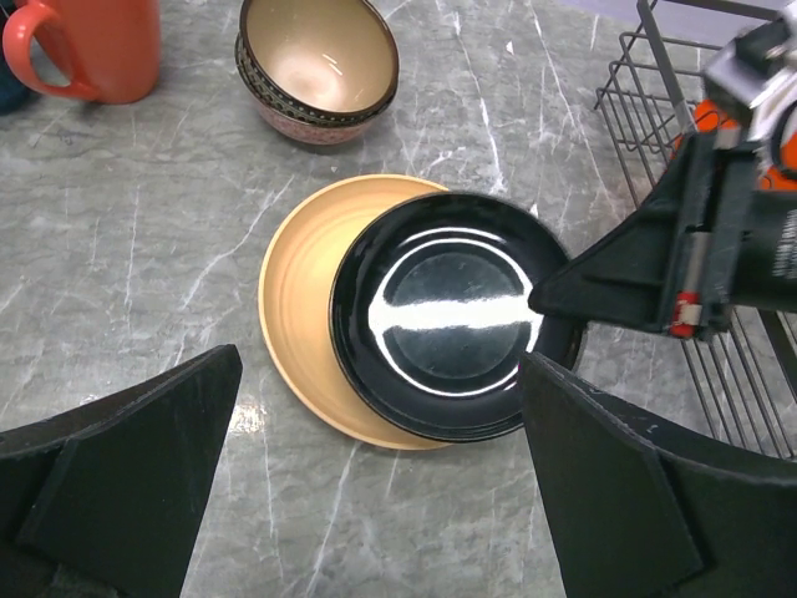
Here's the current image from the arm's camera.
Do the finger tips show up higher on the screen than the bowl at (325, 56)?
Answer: no
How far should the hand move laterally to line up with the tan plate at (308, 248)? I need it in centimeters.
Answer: left 5.8 centimeters
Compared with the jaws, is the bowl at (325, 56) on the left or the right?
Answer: left
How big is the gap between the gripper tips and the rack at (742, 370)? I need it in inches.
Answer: 16.9 inches
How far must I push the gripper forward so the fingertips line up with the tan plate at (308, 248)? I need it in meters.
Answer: 0.164 meters
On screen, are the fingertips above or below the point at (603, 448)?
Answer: above
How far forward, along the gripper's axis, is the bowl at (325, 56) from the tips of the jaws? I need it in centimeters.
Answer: 30.7 centimeters
